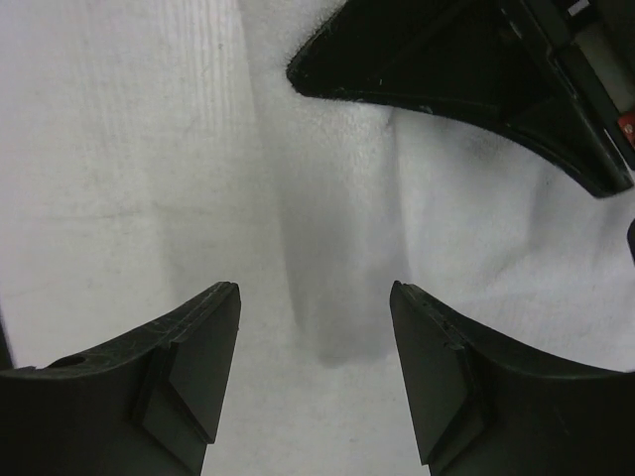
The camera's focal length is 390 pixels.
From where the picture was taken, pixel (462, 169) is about 20.6 cm away.
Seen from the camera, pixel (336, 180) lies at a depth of 21.0 cm.
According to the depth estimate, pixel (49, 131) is 20.6 cm from the camera.
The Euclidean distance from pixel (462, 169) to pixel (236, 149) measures 12.0 cm.
